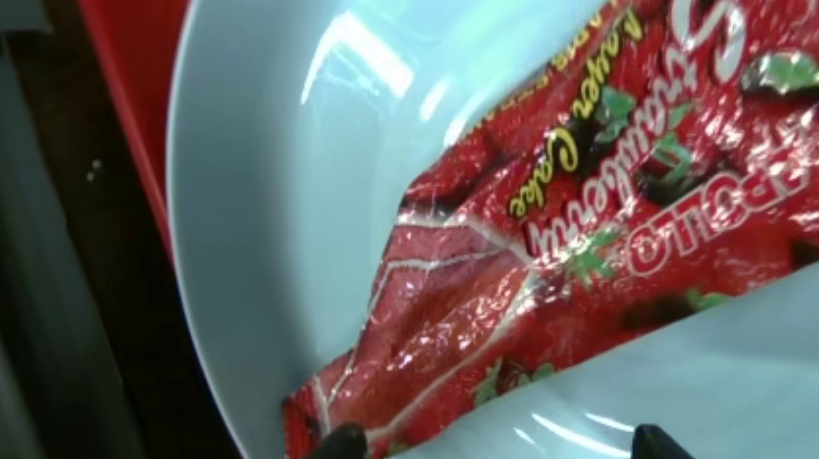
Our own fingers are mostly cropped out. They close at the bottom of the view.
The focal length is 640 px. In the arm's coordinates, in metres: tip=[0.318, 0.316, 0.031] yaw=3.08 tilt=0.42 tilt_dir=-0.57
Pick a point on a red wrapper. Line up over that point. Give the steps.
Red wrapper: at (743, 126)
Spot straight below the gripper: (545, 384)
Offset right in the image: about 0.030 m
Offset up in the image: about 0.048 m
Image right, in the arm's axes = (cos(yaw), sin(yaw)) = (cos(3.08), sin(3.08)) = (-0.998, 0.062)
Image up, in the arm's axes = (-sin(yaw), cos(yaw)) = (-0.062, -0.998)
Move = offset right * image right + offset up * image up = 0.030 * (-0.998, 0.062) + 0.048 * (-0.062, -0.998) = (-0.033, -0.046) m
Target = tip + move = (0.318, 0.316) + (-0.033, -0.046) = (0.285, 0.270) m
Distance to move = sqrt((-0.033)^2 + (-0.046)^2) = 0.057 m
Lined up before moving (within 0.02 m)? 0.057 >= 0.02, so no
